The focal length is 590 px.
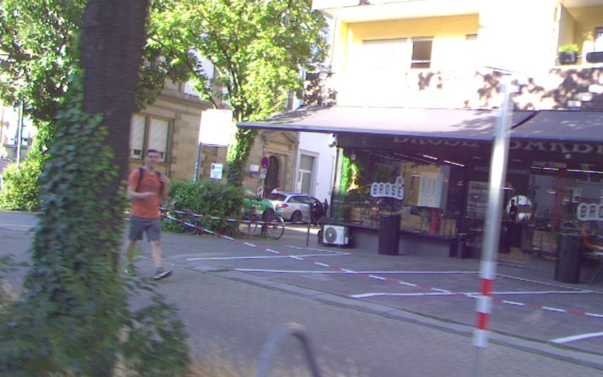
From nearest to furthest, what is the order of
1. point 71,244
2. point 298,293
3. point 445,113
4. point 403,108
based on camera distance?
point 71,244
point 298,293
point 445,113
point 403,108

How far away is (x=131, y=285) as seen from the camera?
8139mm

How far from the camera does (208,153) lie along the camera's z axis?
2894 cm

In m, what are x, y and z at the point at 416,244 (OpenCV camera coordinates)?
(3.06, 1.42, 15.31)

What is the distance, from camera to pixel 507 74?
10.9ft

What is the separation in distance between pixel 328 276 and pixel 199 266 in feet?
7.00

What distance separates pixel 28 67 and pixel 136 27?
16.7 m

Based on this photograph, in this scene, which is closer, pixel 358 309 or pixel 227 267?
pixel 358 309

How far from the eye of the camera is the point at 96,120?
161 inches

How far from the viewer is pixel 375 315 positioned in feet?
24.0

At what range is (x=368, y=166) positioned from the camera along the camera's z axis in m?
17.6

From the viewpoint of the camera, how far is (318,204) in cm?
2942

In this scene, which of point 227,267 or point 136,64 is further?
point 227,267

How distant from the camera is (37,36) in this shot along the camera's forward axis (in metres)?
17.8

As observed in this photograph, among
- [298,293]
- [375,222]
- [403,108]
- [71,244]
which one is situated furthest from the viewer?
[375,222]

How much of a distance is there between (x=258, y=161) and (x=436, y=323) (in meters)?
24.9

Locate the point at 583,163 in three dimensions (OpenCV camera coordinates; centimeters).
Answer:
(611, -56, 1203)

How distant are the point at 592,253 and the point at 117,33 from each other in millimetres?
11812

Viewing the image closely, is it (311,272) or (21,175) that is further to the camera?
(21,175)

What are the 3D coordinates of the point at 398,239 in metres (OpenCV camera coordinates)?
(2.45, 1.23, 14.62)

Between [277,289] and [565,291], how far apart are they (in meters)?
5.62

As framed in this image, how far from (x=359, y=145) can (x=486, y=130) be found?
227 inches

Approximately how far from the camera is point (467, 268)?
12723 millimetres
